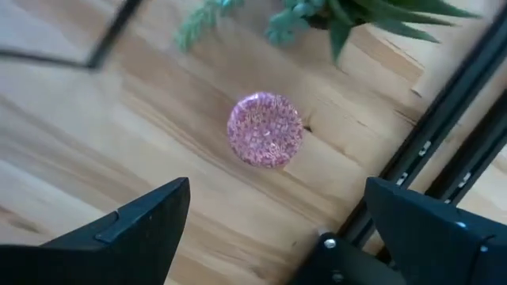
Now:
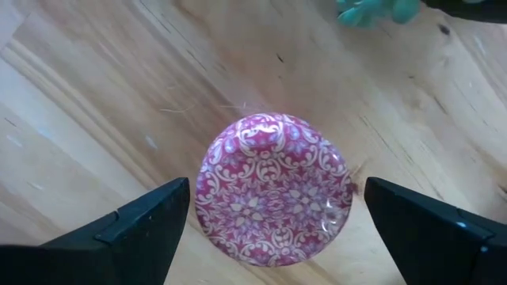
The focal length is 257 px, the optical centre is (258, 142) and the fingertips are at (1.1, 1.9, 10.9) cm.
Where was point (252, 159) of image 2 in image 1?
[248, 113]
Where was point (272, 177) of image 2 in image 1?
[259, 119]
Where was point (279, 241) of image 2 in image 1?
[273, 151]
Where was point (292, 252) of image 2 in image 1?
[282, 155]
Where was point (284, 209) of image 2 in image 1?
[271, 133]
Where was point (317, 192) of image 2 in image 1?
[282, 120]
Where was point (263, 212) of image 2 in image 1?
[261, 137]
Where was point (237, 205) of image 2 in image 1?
[248, 137]
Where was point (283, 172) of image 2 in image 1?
[264, 115]
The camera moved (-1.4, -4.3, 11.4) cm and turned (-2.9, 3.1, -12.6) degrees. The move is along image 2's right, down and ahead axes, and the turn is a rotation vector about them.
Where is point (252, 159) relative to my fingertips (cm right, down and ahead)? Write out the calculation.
Match in image 1: (248, 113)
Lens distortion: small
With the camera's turn undone = (248, 113) rotated by (2.9, -3.1, 12.6) degrees = (242, 97)
Parallax in y = 97 − 159 = -62 px
Pixels from centre = 97 − 142 = -45 px
Depth = (focal length × move down − pixels from centre × move ahead) ÷ parallax = (257 × (-4.3) − (-45) × 11.4) ÷ (-62) = (-1105.1 − (-513)) ÷ (-62) = -592.1 ÷ (-62) = 9.6 cm
Right of the camera = (x − centre x) × depth ÷ focal length = (252 − 258) × 9.6 ÷ 257 = -0.2 cm
Down from the camera = (y − centre y) × depth ÷ focal length = (159 − 142) × 9.6 ÷ 257 = 0.6 cm
From the fingertips = (right, down, depth) − fingertips = (-0.2, 0.6, 9.6) − (1.1, 1.9, 10.9) = (-1.3, -1.3, -1.3) cm
Is that point where the fingertips would close? maybe
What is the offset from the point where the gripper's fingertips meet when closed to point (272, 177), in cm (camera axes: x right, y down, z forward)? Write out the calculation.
Match in image 1: (259, 119)
Lens distortion: small
With the camera's turn undone = (259, 119) rotated by (2.9, -3.1, 12.6) degrees = (252, 105)
Parallax in y = 105 − 177 = -72 px
Pixels from centre = 105 − 142 = -37 px
Depth = (focal length × move down − pixels from centre × move ahead) ÷ parallax = (257 × (-4.3) − (-37) × 11.4) ÷ (-72) = (-1105.1 − (-421.8)) ÷ (-72) = -683.3 ÷ (-72) = 9.5 cm
Right of the camera = (x − centre x) × depth ÷ focal length = (272 − 258) × 9.5 ÷ 257 = 0.5 cm
Down from the camera = (y − centre y) × depth ÷ focal length = (177 − 142) × 9.5 ÷ 257 = 1.3 cm
From the fingertips = (right, down, depth) − fingertips = (0.5, 1.3, 9.5) − (1.1, 1.9, 10.9) = (-0.6, -0.6, -1.4) cm
Is that point where the fingertips would close? yes
